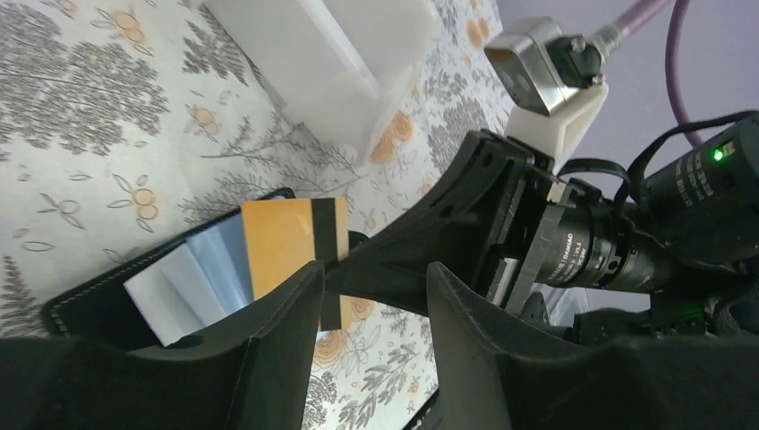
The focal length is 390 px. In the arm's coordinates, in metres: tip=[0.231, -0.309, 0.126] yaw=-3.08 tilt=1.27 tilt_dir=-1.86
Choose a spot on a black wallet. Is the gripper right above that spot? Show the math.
Black wallet: at (93, 313)
Going straight down, the gripper lands at: (242, 281)
Gap right in the picture: about -0.072 m
Gap up in the picture: about -0.018 m
Picture right, in the arm's axes = (cos(yaw), sin(yaw)) = (cos(-3.08), sin(-3.08)) = (-0.998, -0.062)
Picture up, in the arm's axes = (-sin(yaw), cos(yaw)) = (0.062, -0.998)
Move = gap right * picture right + gap up * picture up = -0.072 * (-0.998, -0.062) + (-0.018) * (0.062, -0.998) = (0.071, 0.022) m
Target = tip + move = (0.231, -0.309) + (0.071, 0.022) = (0.302, -0.287) m
Distance to move = sqrt(0.071^2 + 0.022^2) = 0.074 m
Lined up (within 0.02 m)? 0.074 >= 0.02, so no
